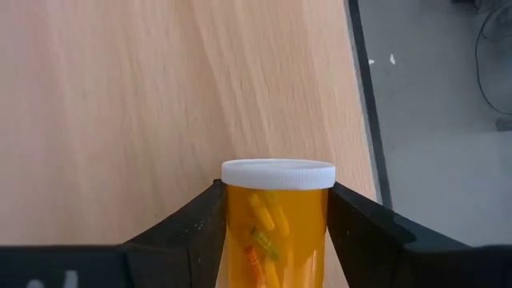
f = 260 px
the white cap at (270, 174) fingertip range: 0.027 m
